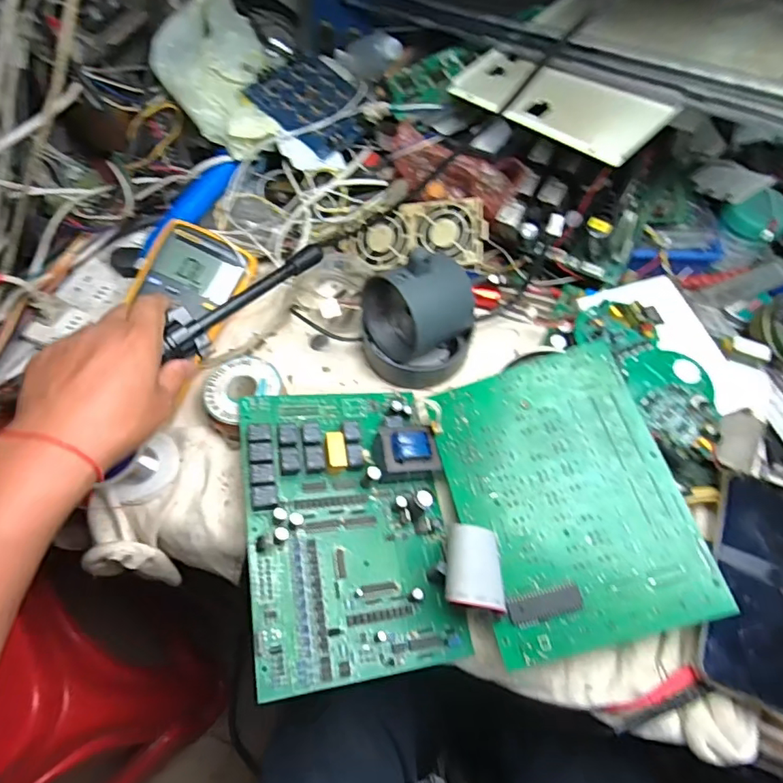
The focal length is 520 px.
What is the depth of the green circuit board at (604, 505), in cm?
40.4
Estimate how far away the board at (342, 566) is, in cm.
40.6
